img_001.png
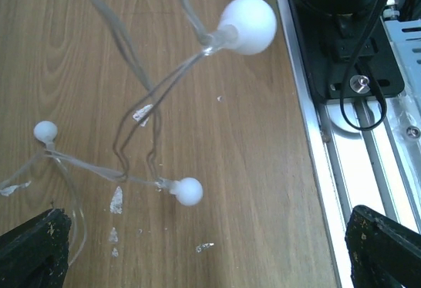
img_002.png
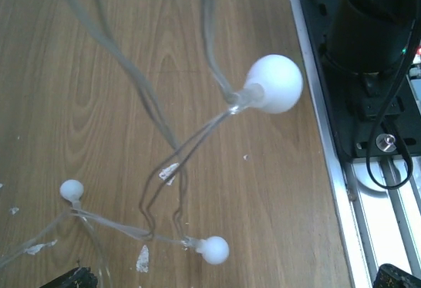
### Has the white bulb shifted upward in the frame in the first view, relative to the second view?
yes

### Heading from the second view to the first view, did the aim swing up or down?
down

